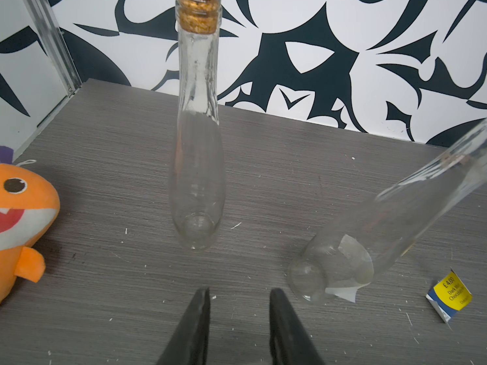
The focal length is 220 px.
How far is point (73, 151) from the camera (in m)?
0.447
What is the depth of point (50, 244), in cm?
33.7
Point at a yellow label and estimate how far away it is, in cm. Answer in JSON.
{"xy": [453, 293], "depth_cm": 37.0}
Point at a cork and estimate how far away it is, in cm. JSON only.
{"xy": [198, 11], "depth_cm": 12.8}
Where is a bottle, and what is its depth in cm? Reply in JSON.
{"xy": [407, 208], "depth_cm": 17.6}
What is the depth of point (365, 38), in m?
0.486
